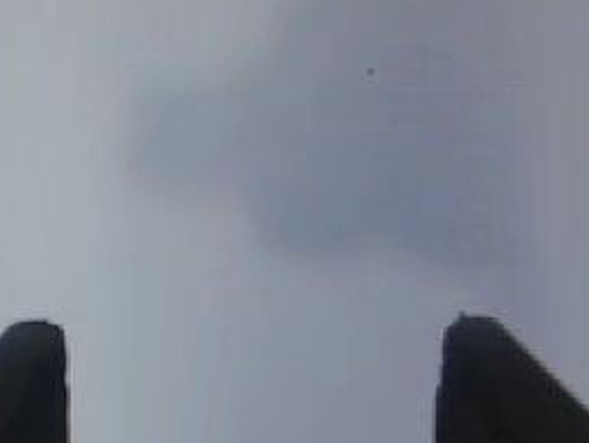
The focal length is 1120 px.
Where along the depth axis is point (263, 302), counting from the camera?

I'd estimate 26.5 centimetres.

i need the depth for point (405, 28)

About 27.3 centimetres.

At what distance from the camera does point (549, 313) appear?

27.9 centimetres or so.

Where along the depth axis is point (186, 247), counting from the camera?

Roughly 26.2 centimetres from the viewpoint.

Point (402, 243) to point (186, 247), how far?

It's about 5.2 centimetres.

